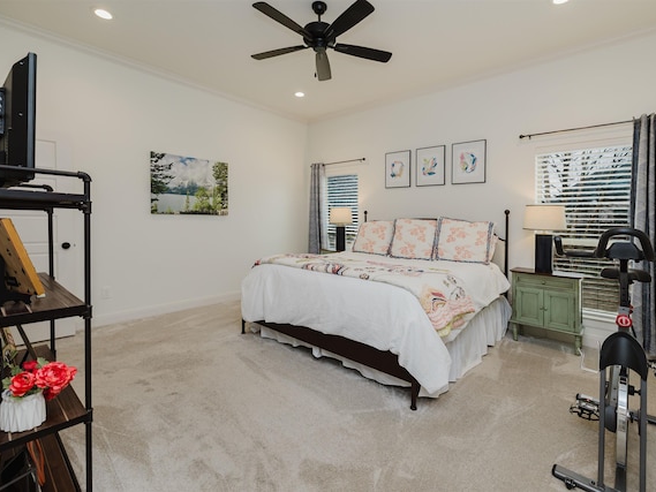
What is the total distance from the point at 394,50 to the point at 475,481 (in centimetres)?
352

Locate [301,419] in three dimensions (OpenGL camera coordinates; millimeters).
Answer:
(-153, -1020, -2055)

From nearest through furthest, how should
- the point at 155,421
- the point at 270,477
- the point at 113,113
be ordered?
the point at 270,477, the point at 155,421, the point at 113,113

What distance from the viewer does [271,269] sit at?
3257 mm

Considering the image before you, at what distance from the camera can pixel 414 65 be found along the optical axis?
3.73 metres

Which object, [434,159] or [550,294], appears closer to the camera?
[550,294]

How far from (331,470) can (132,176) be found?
3.70 meters

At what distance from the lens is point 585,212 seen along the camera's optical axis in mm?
3312

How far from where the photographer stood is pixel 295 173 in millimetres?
5797

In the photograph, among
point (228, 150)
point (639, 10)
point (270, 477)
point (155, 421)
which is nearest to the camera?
point (270, 477)

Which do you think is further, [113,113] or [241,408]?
[113,113]

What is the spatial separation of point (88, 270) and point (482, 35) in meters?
3.54

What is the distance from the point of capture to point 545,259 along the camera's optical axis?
10.7ft

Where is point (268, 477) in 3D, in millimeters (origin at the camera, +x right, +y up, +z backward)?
(-273, -1063, -1613)

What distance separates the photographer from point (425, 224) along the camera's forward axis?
4034 mm

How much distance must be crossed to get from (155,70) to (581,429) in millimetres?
5011

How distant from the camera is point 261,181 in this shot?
5.27 metres

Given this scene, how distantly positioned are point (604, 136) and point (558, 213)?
86 centimetres

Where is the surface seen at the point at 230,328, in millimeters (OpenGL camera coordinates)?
(-1025, -872, -3707)

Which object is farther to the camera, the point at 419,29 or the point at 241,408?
the point at 419,29

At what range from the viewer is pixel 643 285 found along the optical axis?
2.84 meters

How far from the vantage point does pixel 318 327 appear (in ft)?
8.94

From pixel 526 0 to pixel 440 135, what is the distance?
176cm
